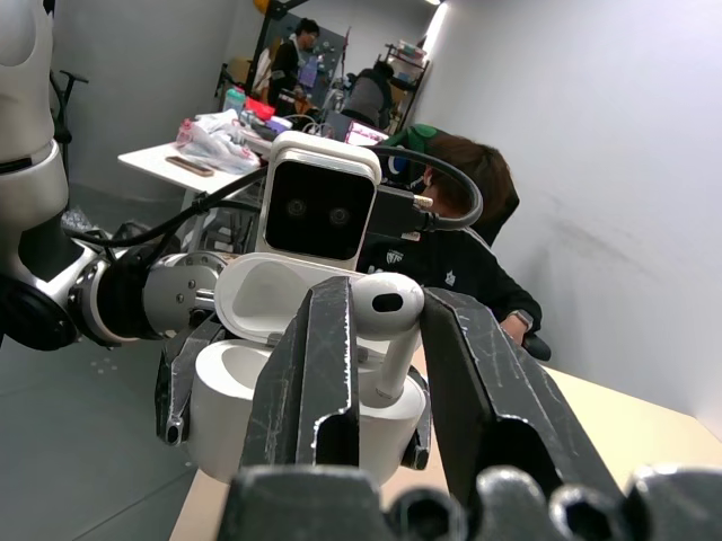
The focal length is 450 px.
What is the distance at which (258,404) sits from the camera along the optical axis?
6.2 centimetres

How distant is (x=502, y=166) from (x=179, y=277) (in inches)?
38.38

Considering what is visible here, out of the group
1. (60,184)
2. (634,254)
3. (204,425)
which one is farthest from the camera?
(634,254)

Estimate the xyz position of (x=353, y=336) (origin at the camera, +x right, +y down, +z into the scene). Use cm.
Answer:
(0.0, 1.1, 7.2)

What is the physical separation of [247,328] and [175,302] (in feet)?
0.42

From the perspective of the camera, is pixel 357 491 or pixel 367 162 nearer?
pixel 357 491

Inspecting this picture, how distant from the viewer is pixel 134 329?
0.944 feet

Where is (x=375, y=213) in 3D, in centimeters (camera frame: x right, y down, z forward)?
(0.8, -2.4, 18.8)

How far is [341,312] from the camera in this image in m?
0.08

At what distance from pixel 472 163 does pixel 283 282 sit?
0.99 m

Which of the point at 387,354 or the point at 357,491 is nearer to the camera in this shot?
the point at 357,491

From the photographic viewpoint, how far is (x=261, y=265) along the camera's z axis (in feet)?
0.54

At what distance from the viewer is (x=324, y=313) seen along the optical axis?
3.04 inches

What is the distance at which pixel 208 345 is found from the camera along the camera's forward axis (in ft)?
0.46

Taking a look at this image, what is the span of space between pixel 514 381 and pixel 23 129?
26.9cm

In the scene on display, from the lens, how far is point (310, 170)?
0.536ft

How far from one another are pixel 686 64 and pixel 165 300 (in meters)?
1.20

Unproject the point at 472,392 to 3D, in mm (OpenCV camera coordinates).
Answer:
(17, 18, 64)

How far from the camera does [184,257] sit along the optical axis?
27.2 cm

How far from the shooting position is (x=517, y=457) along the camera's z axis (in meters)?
0.06

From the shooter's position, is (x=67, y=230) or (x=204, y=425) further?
(x=67, y=230)

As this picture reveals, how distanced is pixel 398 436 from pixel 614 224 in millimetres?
1097

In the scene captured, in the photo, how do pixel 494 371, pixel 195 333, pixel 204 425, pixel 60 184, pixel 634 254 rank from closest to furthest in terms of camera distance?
pixel 494 371
pixel 204 425
pixel 195 333
pixel 60 184
pixel 634 254
